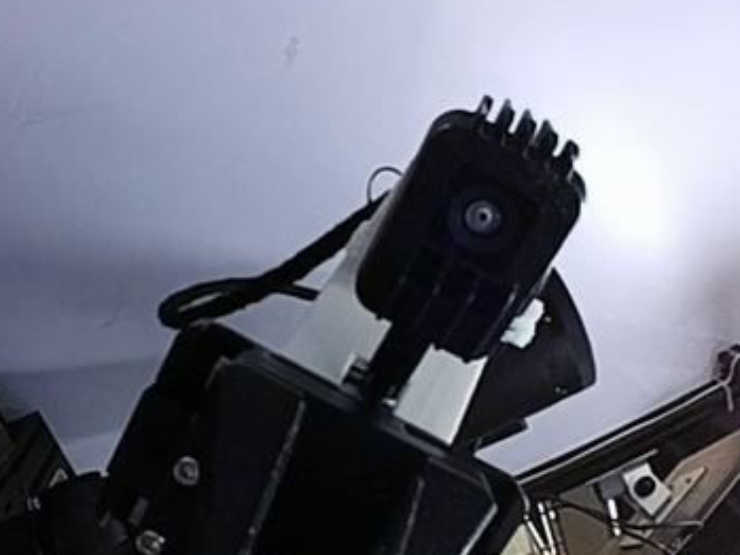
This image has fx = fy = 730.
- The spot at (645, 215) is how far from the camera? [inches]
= 28.4
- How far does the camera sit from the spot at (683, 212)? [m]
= 0.726
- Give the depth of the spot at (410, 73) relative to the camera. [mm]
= 661
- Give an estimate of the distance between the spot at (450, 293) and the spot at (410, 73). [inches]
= 20.7
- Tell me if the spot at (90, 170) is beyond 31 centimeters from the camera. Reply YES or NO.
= YES
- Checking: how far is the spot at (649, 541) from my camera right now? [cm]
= 66.4
